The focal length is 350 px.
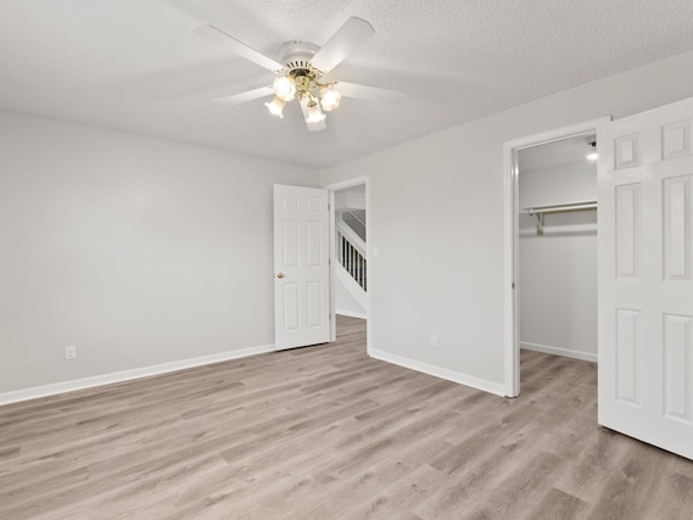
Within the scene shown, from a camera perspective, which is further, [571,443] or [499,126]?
[499,126]

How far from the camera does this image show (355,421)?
2.61m

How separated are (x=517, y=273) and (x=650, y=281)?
3.22 ft

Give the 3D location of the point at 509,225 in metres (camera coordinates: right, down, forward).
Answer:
(1.40, -0.29, 3.03)

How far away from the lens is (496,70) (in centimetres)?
242

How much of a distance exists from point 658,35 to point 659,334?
1.76 meters

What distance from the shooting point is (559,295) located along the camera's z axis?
172 inches

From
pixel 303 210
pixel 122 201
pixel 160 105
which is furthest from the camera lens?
pixel 303 210

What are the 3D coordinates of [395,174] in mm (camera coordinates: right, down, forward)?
(557, -974, 4046)

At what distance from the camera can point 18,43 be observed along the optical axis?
80.6 inches

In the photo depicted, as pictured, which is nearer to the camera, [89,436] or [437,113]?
[89,436]

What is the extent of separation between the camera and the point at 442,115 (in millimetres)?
3180

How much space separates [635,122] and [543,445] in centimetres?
213

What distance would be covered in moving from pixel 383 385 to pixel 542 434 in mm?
1372

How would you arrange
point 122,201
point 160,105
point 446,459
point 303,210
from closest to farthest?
point 446,459 → point 160,105 → point 122,201 → point 303,210

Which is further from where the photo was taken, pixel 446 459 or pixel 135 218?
pixel 135 218

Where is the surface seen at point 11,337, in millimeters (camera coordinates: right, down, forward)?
(-2850, 663, 3019)

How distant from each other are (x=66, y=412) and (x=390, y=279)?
3.20m

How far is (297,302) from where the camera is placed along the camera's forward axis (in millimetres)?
4685

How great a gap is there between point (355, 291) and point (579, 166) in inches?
175

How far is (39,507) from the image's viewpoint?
68.5 inches

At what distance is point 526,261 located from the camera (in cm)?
465

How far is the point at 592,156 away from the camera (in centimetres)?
395
